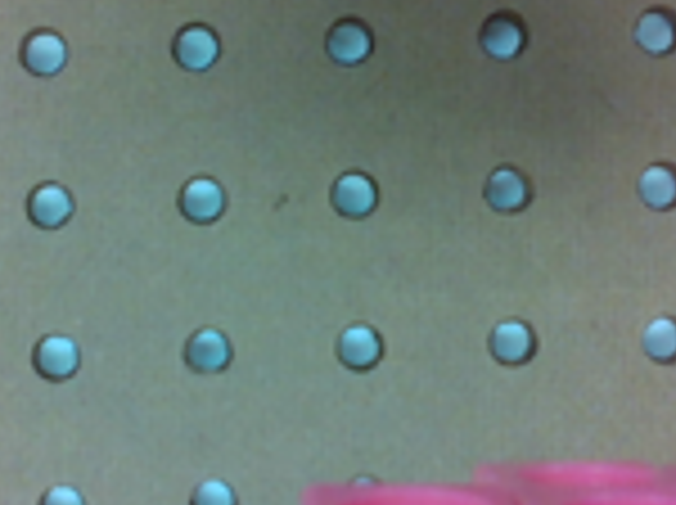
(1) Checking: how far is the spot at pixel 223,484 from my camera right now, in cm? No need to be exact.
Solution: 22
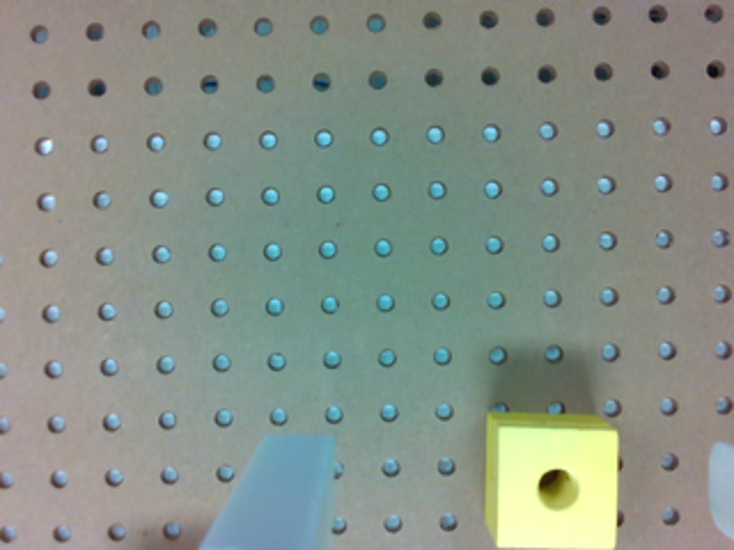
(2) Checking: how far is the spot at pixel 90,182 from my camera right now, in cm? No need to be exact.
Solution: 31
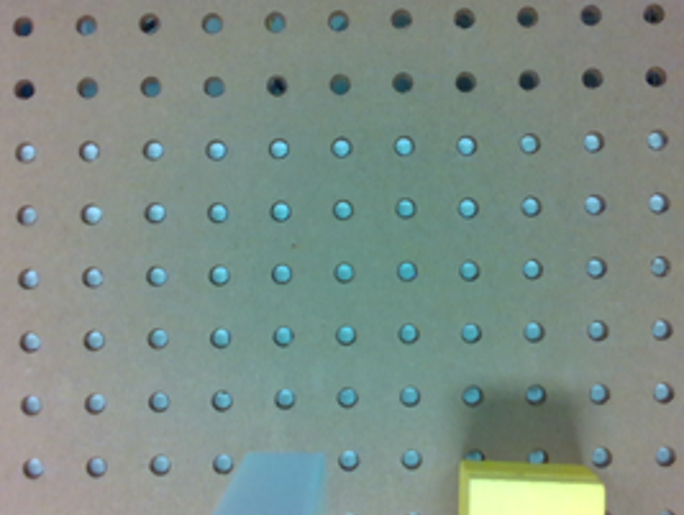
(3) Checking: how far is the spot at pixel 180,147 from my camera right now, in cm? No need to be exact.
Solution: 31
